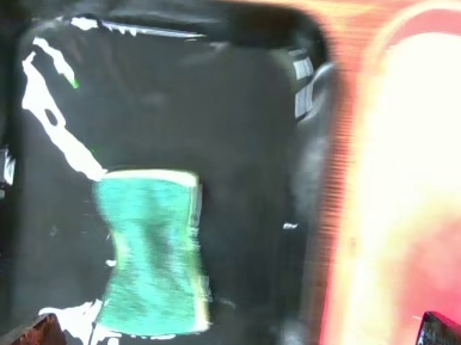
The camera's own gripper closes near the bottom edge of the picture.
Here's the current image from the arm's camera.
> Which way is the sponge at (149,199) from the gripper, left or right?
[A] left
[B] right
[A] left
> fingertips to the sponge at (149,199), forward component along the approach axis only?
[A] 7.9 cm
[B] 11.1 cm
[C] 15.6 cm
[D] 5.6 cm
[B] 11.1 cm
